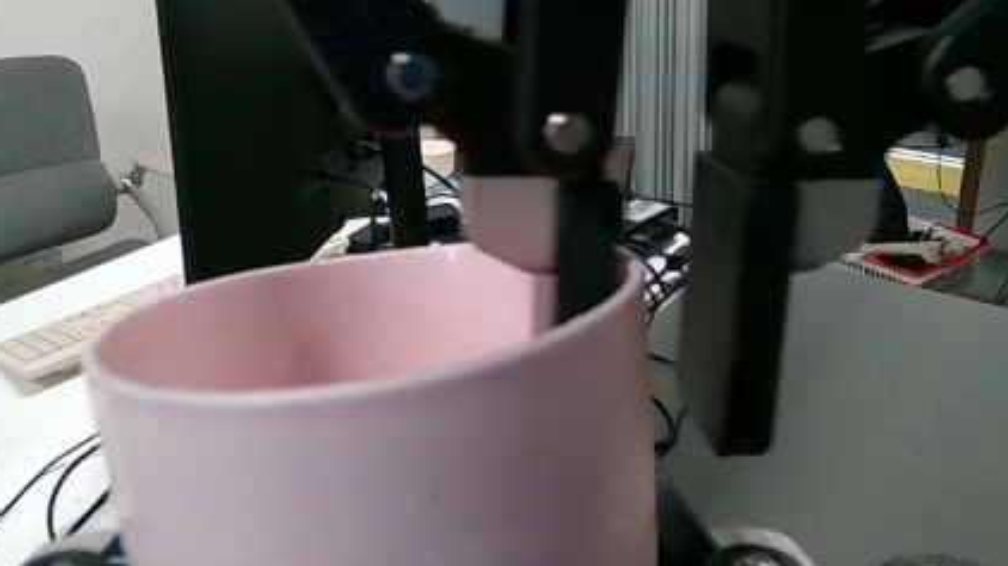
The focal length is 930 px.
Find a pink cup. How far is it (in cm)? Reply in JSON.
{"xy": [383, 483], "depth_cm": 9.6}
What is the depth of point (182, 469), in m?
0.096
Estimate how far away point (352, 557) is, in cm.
9.7
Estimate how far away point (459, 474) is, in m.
0.099
